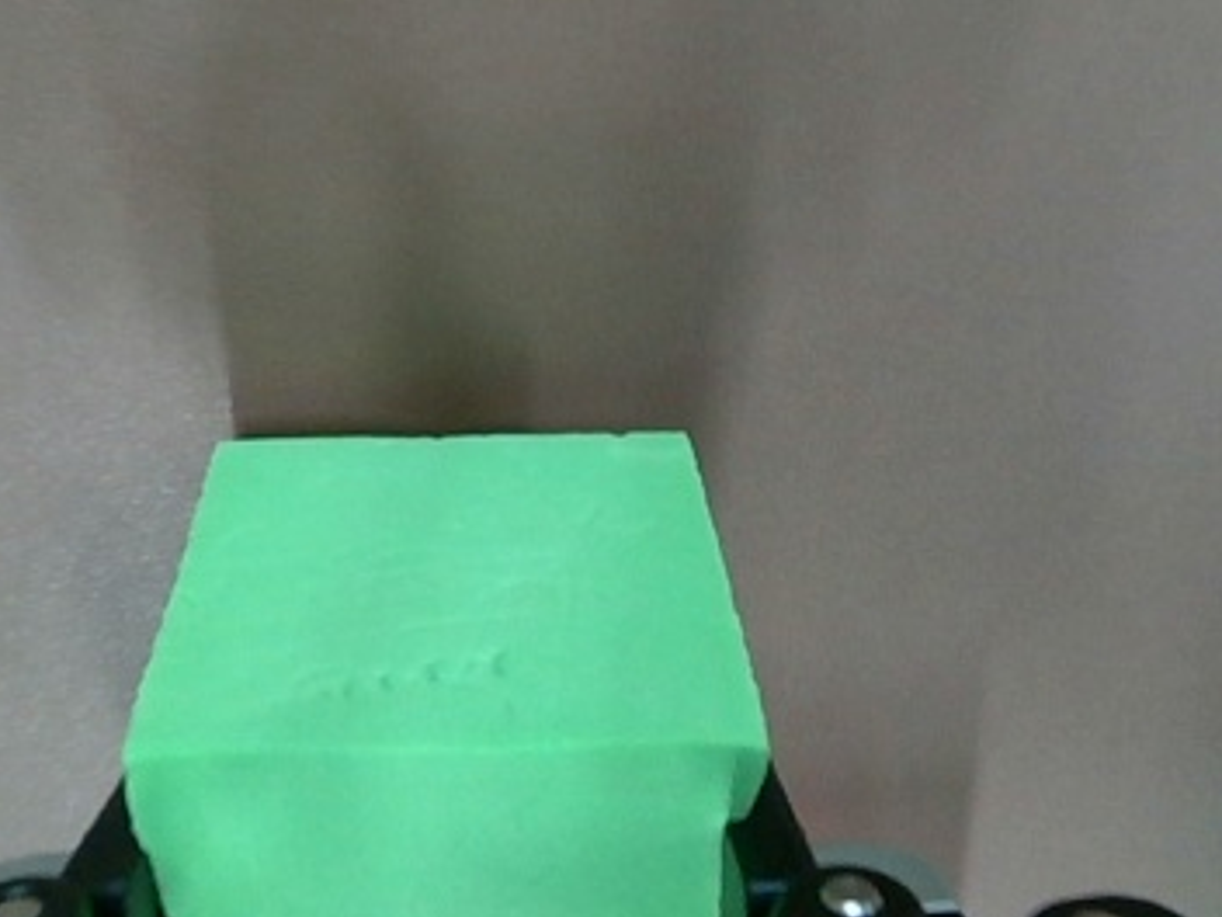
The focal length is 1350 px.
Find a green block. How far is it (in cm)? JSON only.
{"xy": [449, 745], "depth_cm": 11.9}
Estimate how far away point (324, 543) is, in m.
0.147
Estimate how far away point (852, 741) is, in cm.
21.7
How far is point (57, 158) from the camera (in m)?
0.164
